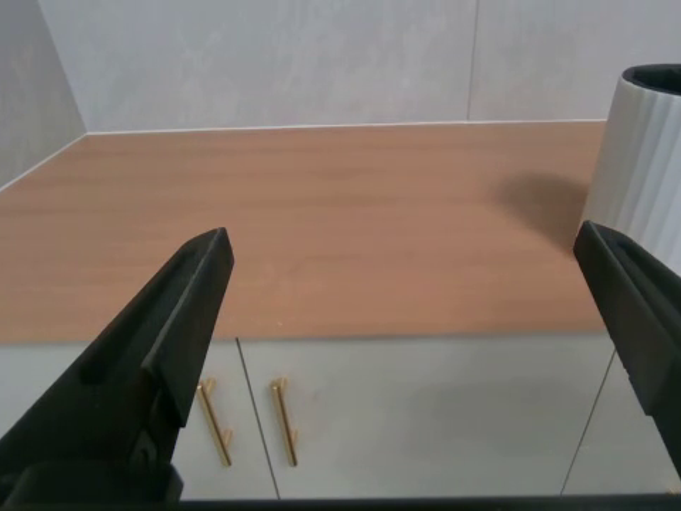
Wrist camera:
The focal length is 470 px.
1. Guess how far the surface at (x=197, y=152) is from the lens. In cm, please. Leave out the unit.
85.4
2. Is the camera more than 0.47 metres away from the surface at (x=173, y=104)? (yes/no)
Yes.
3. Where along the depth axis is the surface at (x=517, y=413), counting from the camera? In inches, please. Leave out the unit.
21.1
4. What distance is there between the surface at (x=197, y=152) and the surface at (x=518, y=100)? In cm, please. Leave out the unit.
63.6
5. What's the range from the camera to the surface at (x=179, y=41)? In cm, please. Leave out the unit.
87.5
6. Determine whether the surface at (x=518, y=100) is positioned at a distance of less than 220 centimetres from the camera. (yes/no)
Yes.
